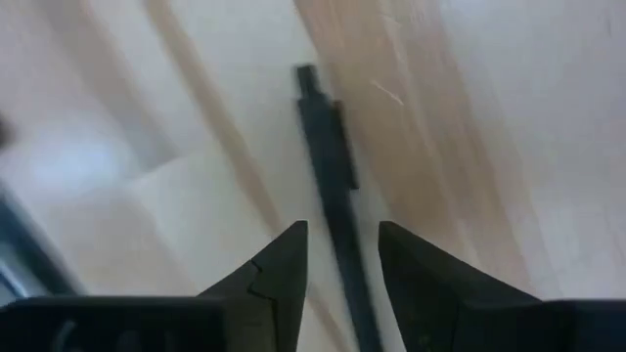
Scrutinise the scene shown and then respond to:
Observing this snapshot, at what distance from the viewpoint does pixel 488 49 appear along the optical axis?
9.0 cm

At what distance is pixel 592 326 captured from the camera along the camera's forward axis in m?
0.04

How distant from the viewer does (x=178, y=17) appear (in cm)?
10.0

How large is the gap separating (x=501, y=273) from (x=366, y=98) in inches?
3.07

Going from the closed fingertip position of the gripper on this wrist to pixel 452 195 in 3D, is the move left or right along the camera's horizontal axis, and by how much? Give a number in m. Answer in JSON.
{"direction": "right", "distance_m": 0.036}

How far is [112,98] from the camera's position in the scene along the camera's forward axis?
11.2 centimetres

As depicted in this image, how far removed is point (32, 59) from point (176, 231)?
0.08 m

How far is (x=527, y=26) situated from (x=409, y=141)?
0.04 meters

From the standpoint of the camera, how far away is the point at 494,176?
0.10m

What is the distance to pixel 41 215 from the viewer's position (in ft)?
0.44

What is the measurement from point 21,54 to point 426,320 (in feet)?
0.51

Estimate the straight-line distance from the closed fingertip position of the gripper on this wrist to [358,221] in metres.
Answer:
0.007

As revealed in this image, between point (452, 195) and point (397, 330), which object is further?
point (397, 330)

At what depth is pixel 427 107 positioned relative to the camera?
0.10m

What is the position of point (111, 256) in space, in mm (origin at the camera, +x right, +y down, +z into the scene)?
(-87, 33, 134)

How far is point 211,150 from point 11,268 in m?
0.11

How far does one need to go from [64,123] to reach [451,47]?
0.14m

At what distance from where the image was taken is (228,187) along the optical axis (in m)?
0.12

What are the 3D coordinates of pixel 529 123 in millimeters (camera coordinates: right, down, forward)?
(65, -17, 95)

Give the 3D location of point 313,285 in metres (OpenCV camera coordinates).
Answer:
(0.000, 0.042, 0.124)

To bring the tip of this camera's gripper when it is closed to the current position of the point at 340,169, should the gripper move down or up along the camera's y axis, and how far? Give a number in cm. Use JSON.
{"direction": "up", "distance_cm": 2.1}

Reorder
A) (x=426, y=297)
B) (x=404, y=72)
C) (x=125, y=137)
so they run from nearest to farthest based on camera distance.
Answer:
(x=426, y=297), (x=404, y=72), (x=125, y=137)

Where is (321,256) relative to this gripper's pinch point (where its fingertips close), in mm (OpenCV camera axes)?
(-8, 11, 11)

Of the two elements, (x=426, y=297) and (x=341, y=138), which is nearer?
(x=426, y=297)

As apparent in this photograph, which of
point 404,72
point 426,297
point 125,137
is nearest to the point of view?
point 426,297

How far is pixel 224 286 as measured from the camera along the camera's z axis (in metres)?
0.06
